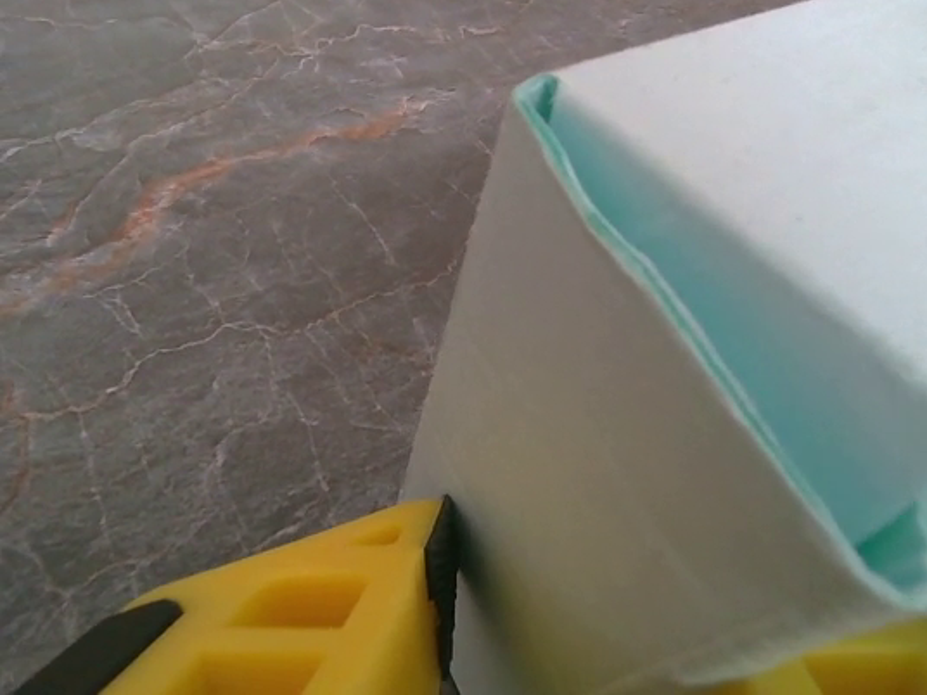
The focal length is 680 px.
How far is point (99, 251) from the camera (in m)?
0.147
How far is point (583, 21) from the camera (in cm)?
25.6
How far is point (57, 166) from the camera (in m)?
0.157
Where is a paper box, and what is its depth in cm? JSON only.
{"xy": [786, 270], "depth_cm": 4.4}
